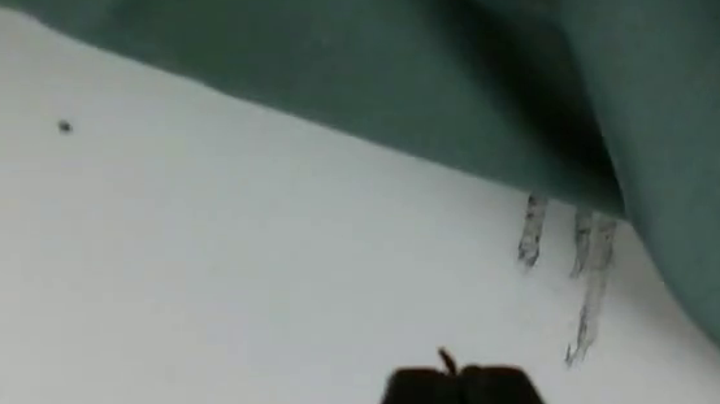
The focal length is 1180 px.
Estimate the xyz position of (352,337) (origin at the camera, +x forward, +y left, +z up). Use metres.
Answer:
(0.240, 0.001, -0.027)

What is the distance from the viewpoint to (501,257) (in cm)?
23.0

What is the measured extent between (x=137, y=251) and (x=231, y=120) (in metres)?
0.04

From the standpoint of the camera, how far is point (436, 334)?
0.777ft

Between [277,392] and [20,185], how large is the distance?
0.223 feet

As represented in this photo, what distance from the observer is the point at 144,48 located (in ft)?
0.76

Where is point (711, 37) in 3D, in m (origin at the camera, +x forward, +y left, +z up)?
(0.202, -0.061, 0.029)

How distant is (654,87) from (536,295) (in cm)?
5.0

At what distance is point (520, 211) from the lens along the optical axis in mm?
227

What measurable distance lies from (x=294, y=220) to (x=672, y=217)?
0.07 meters

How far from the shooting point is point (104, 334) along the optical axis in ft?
0.82

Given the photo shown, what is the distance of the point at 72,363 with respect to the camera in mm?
254

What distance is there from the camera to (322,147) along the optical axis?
231mm

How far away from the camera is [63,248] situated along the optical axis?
0.812ft

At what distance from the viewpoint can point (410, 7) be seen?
0.714 ft

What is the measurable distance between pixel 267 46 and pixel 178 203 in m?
0.04

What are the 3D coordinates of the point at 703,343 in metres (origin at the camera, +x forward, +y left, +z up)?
(0.226, -0.066, -0.027)

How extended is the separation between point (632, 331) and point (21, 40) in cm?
13.4
